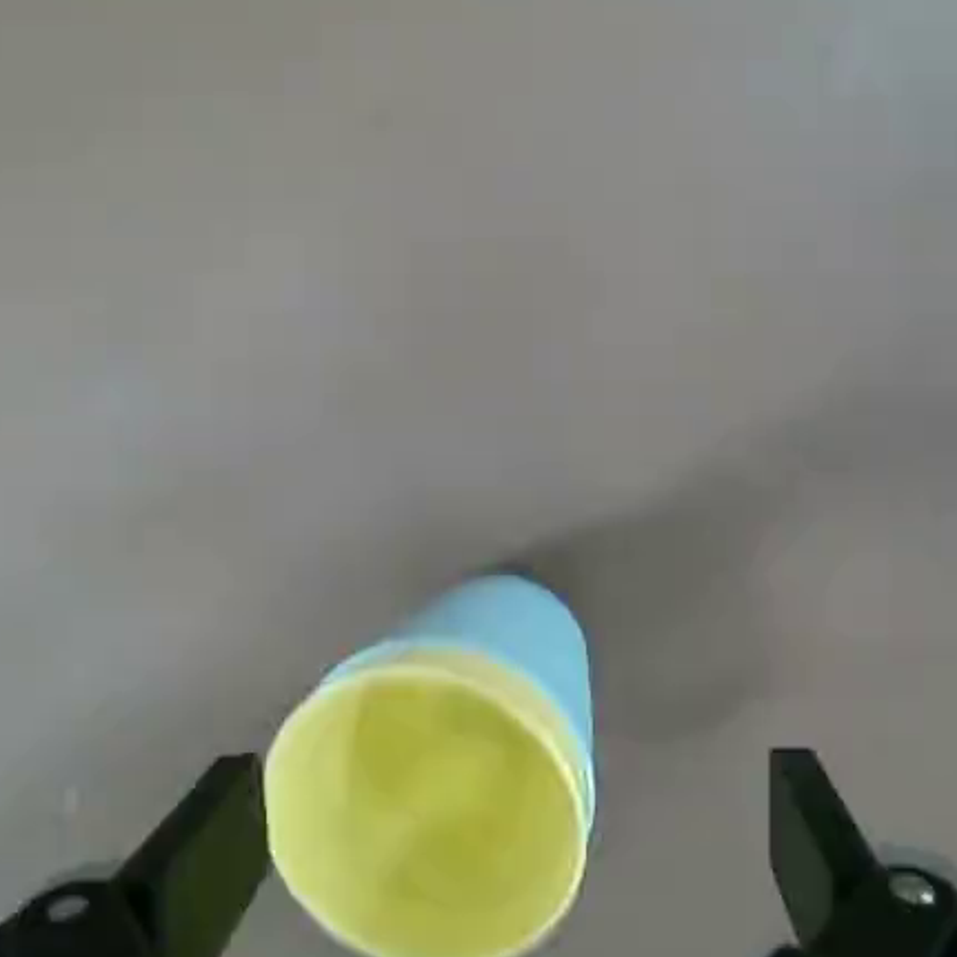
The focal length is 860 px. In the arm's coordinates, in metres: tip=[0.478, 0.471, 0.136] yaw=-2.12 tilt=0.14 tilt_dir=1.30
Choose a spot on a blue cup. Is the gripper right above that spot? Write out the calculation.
Blue cup: pixel (527, 625)
Where the gripper would land: (602, 557)
Gap right in the picture ≈ -0.016 m
Gap up in the picture ≈ -0.005 m
Picture right, in the arm's axes = (cos(yaw), sin(yaw)) = (cos(-2.12), sin(-2.12)) = (-0.522, -0.853)
Picture up, in the arm's axes = (-sin(yaw), cos(yaw)) = (0.853, -0.522)
Move = gap right × picture right + gap up × picture up = -0.016 × (-0.522, -0.853) + (-0.005) × (0.853, -0.522) = (0.004, 0.016) m
Target = tip + move = (0.478, 0.471) + (0.004, 0.016) = (0.482, 0.487) m
Distance to move = √(0.004² + 0.016²) = 0.016 m
Lined up (within 0.02 m)? 0.016 < 0.02, so yes
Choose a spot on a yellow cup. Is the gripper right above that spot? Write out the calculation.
Yellow cup: pixel (431, 816)
Where the gripper would land: (602, 557)
Gap right in the picture ≈ -0.034 m
Gap up in the picture ≈ -0.043 m
Picture right, in the arm's axes = (cos(yaw), sin(yaw)) = (cos(-2.12), sin(-2.12)) = (-0.522, -0.853)
Picture up, in the arm's axes = (-sin(yaw), cos(yaw)) = (0.853, -0.522)
Move = gap right × picture right + gap up × picture up = -0.034 × (-0.522, -0.853) + (-0.043) × (0.853, -0.522) = (-0.019, 0.051) m
Target = tip + move = (0.478, 0.471) + (-0.019, 0.051) = (0.459, 0.522) m
Distance to move = √((-0.019)² + 0.051²) = 0.054 m
Lined up (within 0.02 m)? 0.054 ≥ 0.02, so no
